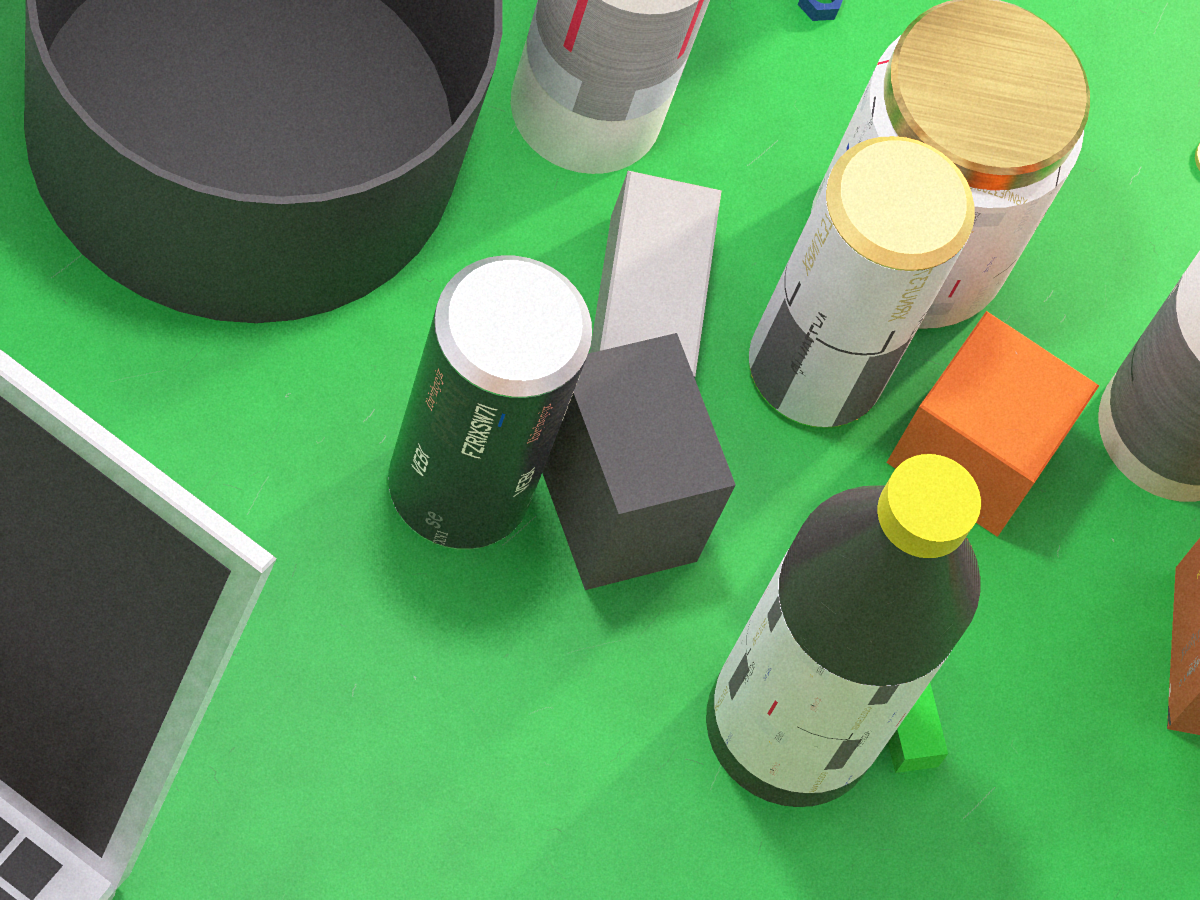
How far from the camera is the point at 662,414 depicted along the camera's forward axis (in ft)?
4.11

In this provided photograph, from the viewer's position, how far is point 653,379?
4.129 ft

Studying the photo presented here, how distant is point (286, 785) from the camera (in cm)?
124.1

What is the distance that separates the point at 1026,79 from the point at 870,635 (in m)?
0.24

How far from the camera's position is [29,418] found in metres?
1.09

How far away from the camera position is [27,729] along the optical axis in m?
1.18

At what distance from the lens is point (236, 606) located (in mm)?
1086

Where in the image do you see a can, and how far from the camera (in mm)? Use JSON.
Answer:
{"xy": [488, 400], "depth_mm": 1180}

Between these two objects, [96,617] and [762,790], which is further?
[762,790]

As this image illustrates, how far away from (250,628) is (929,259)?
0.27 meters

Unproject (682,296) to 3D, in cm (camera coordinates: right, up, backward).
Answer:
(3.0, 5.7, -131.1)

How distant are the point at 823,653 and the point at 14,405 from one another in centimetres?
27.4

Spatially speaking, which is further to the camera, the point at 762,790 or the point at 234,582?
the point at 762,790

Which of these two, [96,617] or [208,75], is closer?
[96,617]

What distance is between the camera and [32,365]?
1.29 meters

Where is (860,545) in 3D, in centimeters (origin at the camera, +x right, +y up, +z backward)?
(8.3, -3.0, -113.2)

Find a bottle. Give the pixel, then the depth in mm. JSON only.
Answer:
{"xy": [848, 634], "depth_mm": 1145}

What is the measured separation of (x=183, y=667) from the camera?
111.5 cm

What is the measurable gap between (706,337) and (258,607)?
0.675 ft
